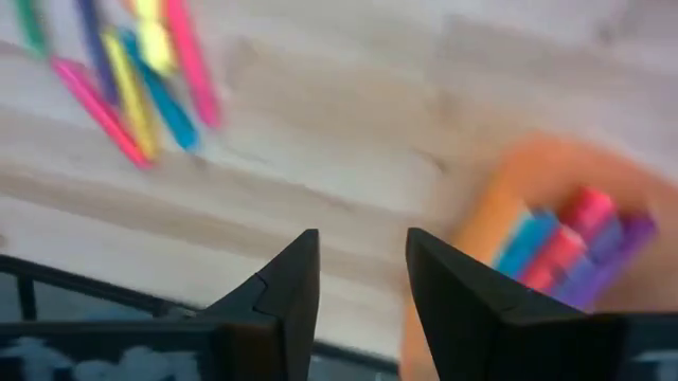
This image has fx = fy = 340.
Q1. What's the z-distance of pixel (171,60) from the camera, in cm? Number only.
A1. 22.2

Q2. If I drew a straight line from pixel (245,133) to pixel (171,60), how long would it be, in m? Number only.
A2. 0.065

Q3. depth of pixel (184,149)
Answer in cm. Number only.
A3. 25.2

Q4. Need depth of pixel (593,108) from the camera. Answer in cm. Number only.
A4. 21.3

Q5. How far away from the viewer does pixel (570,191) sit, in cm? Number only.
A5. 23.4

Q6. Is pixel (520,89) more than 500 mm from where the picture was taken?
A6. no

